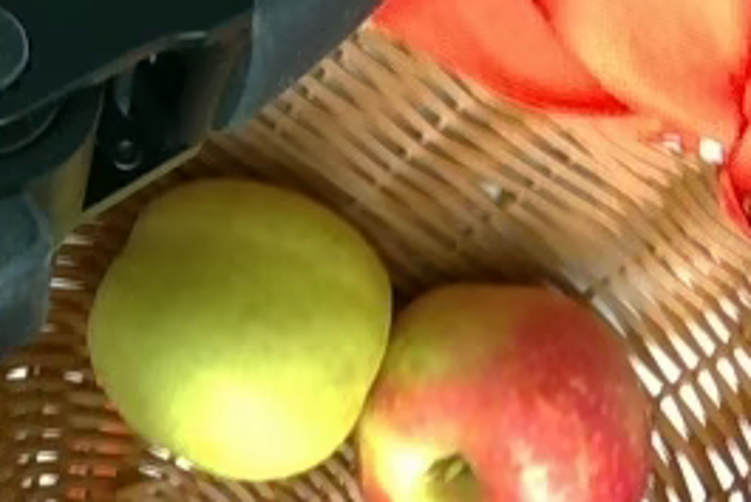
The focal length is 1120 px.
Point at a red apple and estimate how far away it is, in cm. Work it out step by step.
Pixel: (508, 429)
Opposite edges: (355, 429), (647, 442)
Size in pixels = sqrt((647 - 355)^2 + (442 - 429)^2) = 292 px
Actual size ≈ 5.9 cm
Depth = focal length * actual size / size in pixels = 1120 * 5.9 / 292 = 22.6 cm
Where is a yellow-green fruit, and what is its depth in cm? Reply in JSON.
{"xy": [236, 327], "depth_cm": 21.6}
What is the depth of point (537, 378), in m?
0.220
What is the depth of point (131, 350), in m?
0.224
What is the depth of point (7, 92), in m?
0.079
